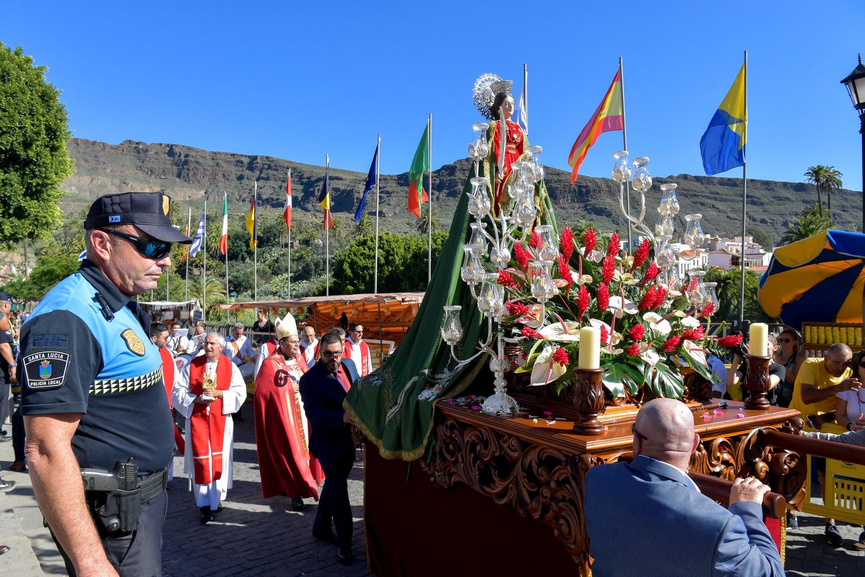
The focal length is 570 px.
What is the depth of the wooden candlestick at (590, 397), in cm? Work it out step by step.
Edge pixels: (589, 368), (588, 435)
True span ≈ 27.8 cm
Span in the image = √((589 − 588)² + (435 − 368)²) = 67 px
Distance = focal length × true span / span in the image = 570 × 27.8 / 67 = 236.5 cm
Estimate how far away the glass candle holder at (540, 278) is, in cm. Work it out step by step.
Edge pixels: (540, 260), (545, 302)
True span ≈ 20.7 cm
Span in the image = √((545 − 540)² + (302 − 260)²) = 42 px
Distance = focal length × true span / span in the image = 570 × 20.7 / 42 = 280.9 cm
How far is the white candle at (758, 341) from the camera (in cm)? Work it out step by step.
Edge pixels: (759, 322), (758, 356)
True span ≈ 19.2 cm
Span in the image = √((759 − 758)² + (356 − 322)²) = 34 px
Distance = focal length × true span / span in the image = 570 × 19.2 / 34 = 321.9 cm
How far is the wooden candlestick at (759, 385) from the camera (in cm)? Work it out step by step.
Edge pixels: (758, 355), (757, 409)
True span ≈ 30.1 cm
Span in the image = √((758 − 757)² + (409 − 355)²) = 54 px
Distance = focal length × true span / span in the image = 570 × 30.1 / 54 = 317.7 cm
